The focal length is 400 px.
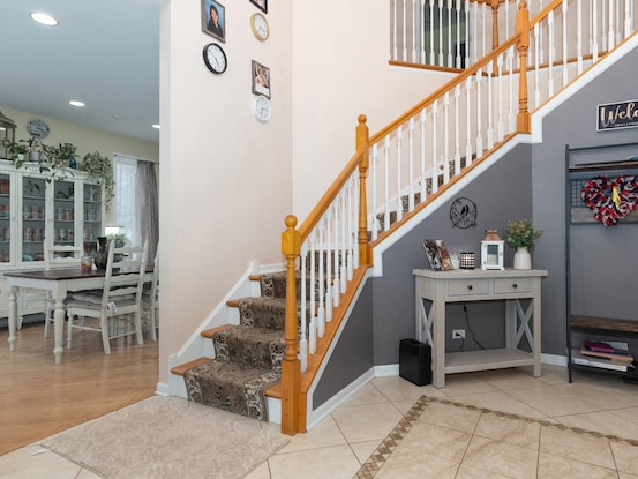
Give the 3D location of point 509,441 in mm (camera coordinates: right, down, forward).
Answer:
(1029, 1089, 2193)

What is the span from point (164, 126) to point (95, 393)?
1.97 metres

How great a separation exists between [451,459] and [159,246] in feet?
7.48

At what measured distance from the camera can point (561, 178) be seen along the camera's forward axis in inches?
134

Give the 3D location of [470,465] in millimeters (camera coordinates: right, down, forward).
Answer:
(736, 1099, 1981)

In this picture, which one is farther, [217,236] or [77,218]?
[77,218]

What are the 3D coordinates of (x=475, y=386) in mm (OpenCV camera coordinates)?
(1173, 1093, 3027)

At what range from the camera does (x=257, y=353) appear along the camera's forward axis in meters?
2.87

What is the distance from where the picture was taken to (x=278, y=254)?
4.17 metres

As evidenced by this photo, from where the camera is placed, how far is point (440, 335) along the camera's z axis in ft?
9.57

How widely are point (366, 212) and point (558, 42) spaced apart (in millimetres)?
3659

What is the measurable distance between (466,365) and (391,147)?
230 centimetres

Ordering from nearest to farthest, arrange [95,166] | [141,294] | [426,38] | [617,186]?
[617,186]
[141,294]
[426,38]
[95,166]

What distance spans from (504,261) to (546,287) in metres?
0.40

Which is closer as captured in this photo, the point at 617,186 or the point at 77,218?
the point at 617,186

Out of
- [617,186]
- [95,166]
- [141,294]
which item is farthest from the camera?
[95,166]

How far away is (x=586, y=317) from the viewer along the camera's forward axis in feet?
10.5

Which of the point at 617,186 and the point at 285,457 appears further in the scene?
the point at 617,186

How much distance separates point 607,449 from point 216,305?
2.68 metres

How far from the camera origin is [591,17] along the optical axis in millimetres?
3773

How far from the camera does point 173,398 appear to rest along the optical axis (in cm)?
284

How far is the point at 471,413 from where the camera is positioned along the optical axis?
254cm

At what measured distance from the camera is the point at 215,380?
266 centimetres
